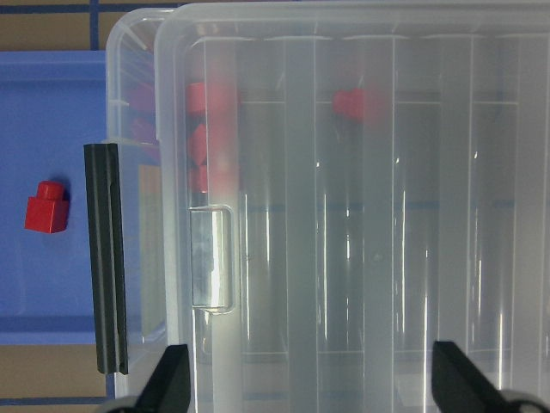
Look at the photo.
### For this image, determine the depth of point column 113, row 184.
Approximately 29.3cm.

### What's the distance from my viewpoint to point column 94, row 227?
Close to 29.5cm.

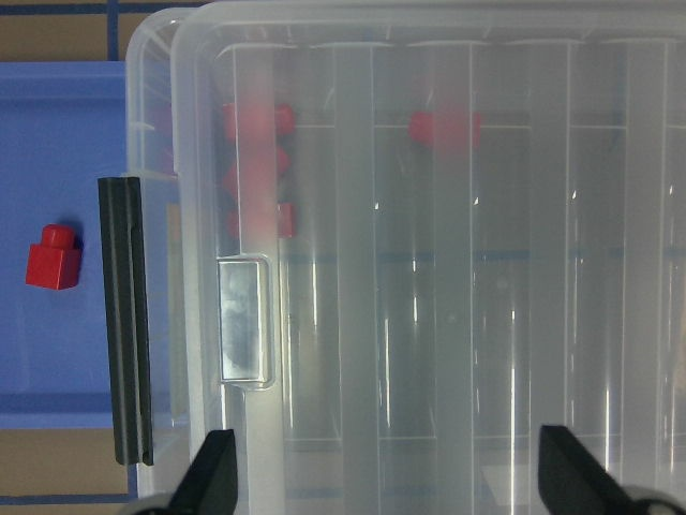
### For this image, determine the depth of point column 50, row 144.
Approximately 46.7cm.

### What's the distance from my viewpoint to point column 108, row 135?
Close to 46.7cm.

